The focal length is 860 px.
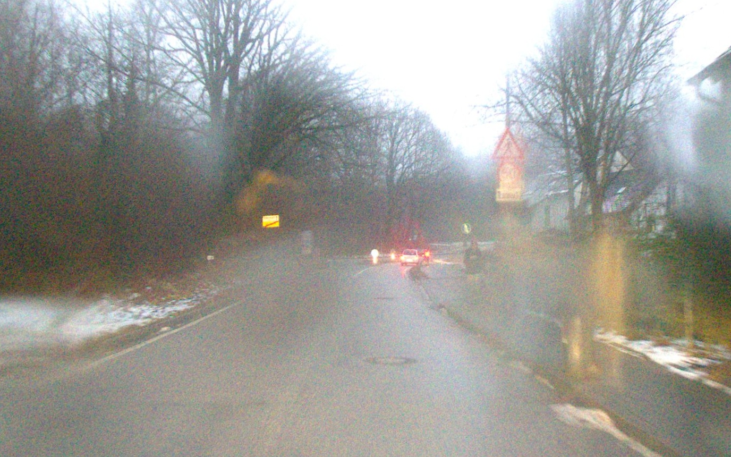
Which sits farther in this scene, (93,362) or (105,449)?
(93,362)

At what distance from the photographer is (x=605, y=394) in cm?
850

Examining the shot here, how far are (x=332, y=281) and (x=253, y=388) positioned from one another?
35.3 meters

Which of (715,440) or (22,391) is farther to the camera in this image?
(22,391)

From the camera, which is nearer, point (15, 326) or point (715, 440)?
point (715, 440)

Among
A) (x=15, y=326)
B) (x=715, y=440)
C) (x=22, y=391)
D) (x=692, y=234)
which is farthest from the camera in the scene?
(x=15, y=326)

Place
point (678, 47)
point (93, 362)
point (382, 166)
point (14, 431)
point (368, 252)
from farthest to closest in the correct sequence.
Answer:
point (368, 252) > point (382, 166) > point (678, 47) > point (93, 362) > point (14, 431)

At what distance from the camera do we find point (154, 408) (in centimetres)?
831

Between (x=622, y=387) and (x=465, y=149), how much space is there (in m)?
11.7

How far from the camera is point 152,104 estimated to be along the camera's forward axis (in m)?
23.6

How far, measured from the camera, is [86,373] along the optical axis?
10.8 metres

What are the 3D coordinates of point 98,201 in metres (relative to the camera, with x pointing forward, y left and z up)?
(20.97, 6.48, 0.61)

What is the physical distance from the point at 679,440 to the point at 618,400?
5.27 feet

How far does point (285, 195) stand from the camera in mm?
44848

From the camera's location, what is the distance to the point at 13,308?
19262 millimetres

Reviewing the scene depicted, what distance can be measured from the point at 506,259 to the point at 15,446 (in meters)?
43.7

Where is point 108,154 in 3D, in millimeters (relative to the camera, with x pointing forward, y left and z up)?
(24604, 7285, 1984)

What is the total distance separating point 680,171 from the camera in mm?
23321

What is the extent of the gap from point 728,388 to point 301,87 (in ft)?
95.1

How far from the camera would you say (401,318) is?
1959 centimetres

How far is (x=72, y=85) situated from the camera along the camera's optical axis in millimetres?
20607

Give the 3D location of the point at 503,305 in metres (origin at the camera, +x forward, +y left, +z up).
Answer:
(22.18, -3.60, -1.90)

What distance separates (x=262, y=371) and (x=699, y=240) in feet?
18.4
